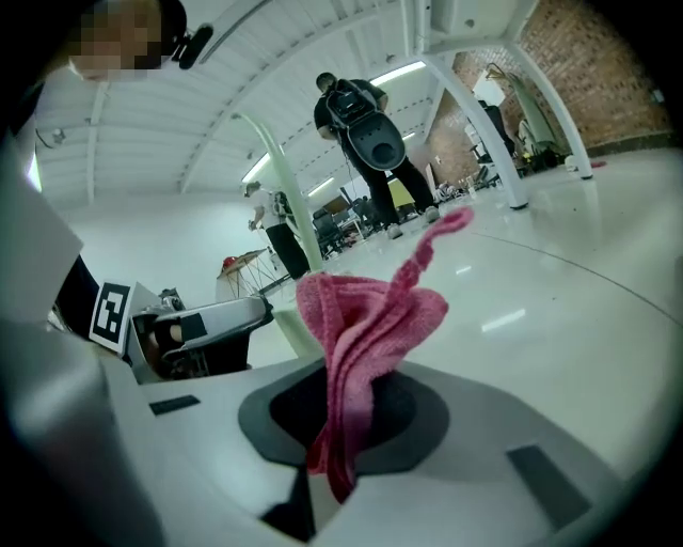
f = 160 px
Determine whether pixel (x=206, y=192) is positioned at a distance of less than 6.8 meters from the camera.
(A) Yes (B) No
A
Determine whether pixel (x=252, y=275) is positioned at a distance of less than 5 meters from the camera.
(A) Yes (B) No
A
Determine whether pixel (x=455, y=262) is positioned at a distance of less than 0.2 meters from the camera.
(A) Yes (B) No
B
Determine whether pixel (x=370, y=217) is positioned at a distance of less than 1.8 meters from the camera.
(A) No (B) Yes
A
